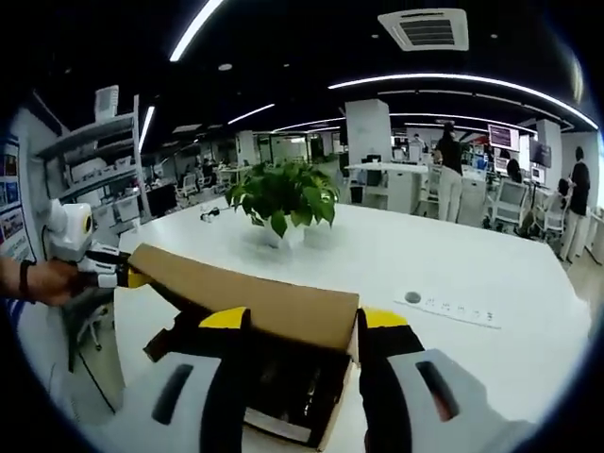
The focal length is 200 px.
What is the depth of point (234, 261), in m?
0.630
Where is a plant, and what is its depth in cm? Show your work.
Position in the image: (293, 189)
Edges: (280, 165), (283, 235)
Size in the image = sqrt((283 - 280)^2 + (235 - 165)^2) = 70 px
Physical size: about 20.1 cm
Depth = focal length * physical size / size in the image = 200 * 20.1 / 70 = 57.4 cm
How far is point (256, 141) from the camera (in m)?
5.874
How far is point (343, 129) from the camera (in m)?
5.294
